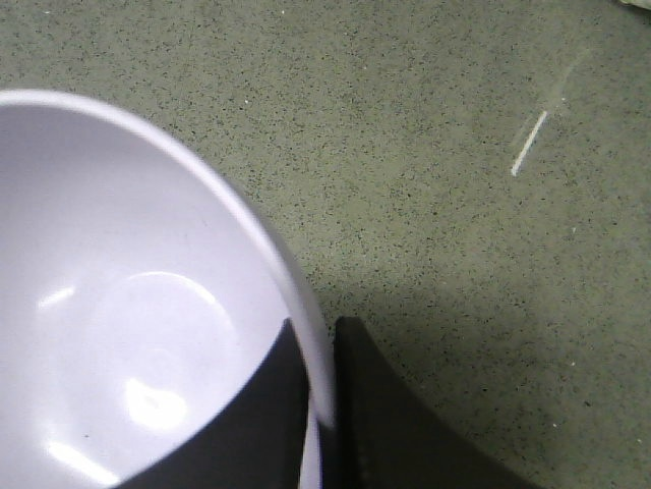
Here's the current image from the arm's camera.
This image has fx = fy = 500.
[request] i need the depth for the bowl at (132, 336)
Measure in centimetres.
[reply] 14.8
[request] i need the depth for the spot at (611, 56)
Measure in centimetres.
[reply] 50.1
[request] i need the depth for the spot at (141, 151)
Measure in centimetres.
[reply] 11.7
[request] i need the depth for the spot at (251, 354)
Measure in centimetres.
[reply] 13.8
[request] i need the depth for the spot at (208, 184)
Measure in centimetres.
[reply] 9.4
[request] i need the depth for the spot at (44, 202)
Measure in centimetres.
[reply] 13.4
